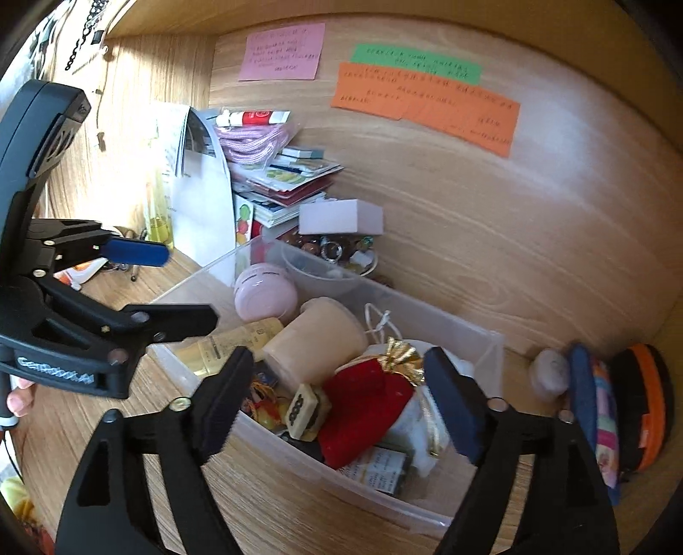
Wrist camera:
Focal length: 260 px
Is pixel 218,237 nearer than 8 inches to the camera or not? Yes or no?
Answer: No.
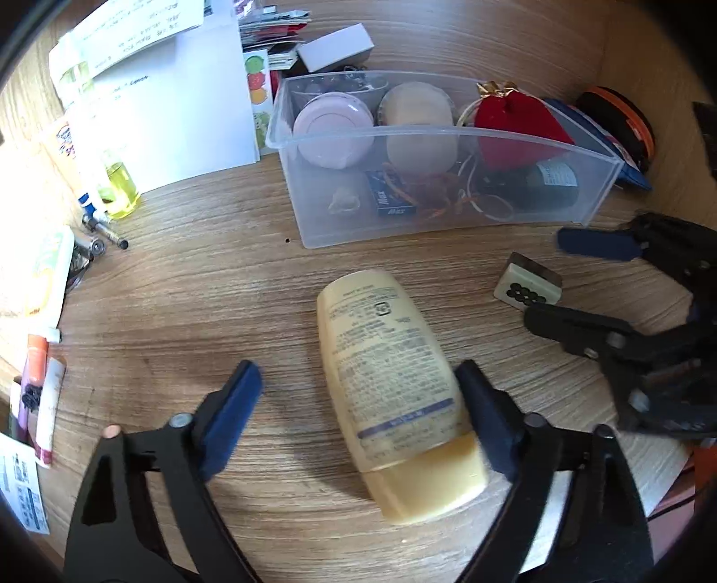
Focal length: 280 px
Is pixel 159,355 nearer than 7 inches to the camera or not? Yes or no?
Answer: Yes.
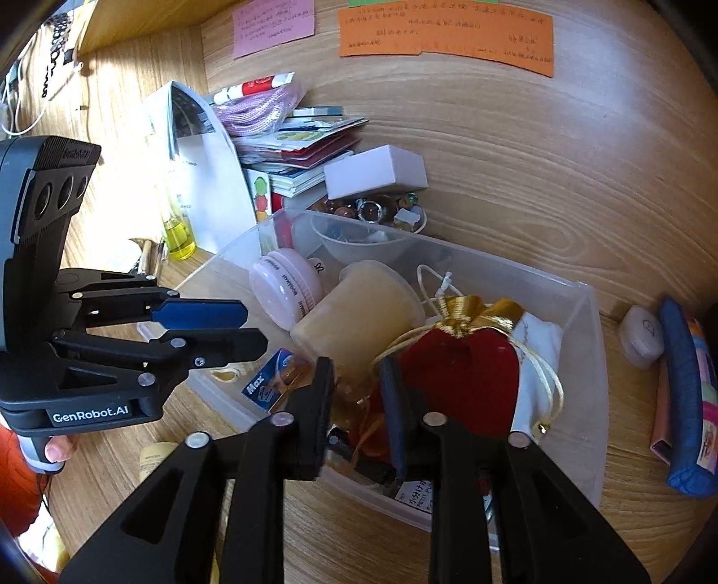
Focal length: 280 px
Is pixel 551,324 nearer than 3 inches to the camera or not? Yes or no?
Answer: No.
